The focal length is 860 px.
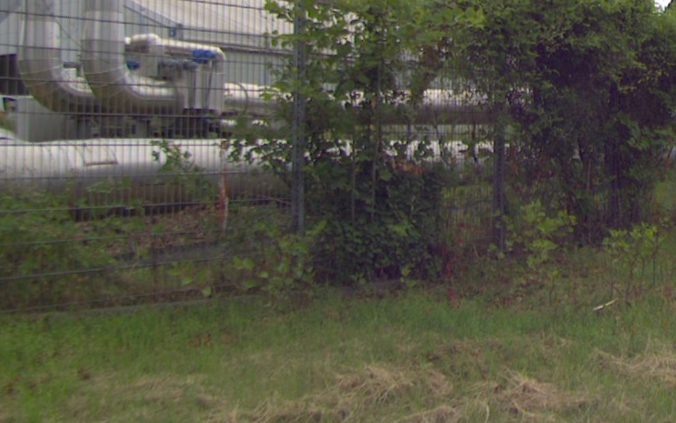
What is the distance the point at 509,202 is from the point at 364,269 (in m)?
2.11

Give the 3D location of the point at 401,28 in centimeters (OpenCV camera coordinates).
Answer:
(49, -137, 670)

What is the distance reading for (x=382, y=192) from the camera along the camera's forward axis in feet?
24.8

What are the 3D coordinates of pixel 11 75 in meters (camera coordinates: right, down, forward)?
(-1.96, -0.83, 5.81)

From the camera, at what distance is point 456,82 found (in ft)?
26.7

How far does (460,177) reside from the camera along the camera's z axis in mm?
7752

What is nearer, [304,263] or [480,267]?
[304,263]

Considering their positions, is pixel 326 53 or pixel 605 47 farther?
pixel 605 47

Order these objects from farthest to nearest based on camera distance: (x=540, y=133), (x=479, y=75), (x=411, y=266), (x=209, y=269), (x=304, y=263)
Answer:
(x=540, y=133)
(x=479, y=75)
(x=411, y=266)
(x=304, y=263)
(x=209, y=269)

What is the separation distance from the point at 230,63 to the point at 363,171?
1545 millimetres

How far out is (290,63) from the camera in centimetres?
699

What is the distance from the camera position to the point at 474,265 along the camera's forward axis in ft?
26.9

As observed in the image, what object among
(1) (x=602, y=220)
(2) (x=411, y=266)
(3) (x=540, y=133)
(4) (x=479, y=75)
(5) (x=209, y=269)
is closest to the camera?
(5) (x=209, y=269)

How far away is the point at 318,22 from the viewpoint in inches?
261

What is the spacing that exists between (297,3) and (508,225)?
342 centimetres

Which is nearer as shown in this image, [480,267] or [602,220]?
[480,267]

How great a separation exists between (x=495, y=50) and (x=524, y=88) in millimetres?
1104

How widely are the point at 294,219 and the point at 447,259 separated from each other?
5.54 ft

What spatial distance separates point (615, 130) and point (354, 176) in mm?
4510

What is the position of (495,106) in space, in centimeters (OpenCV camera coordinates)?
(150, -96, 818)

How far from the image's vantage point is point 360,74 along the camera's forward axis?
7248 millimetres

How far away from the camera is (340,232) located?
7.19 meters

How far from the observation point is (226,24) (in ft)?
21.2
